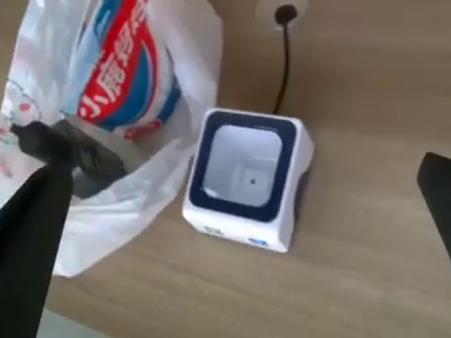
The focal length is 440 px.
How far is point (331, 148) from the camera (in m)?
0.436
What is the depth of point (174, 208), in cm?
46.9
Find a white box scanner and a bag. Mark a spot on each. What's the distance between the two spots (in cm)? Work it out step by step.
White box scanner: pixel (256, 148), depth ≈ 39.2 cm
Bag: pixel (109, 216), depth ≈ 41.4 cm
Gap across the image ≈ 14.8 cm
Depth gap = 41.4 - 39.2 = 2.2 cm
Total distance = √(gap across the image² + depth gap²) = √(14.8² + 2.2²) = 15.0 cm
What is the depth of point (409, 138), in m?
0.414
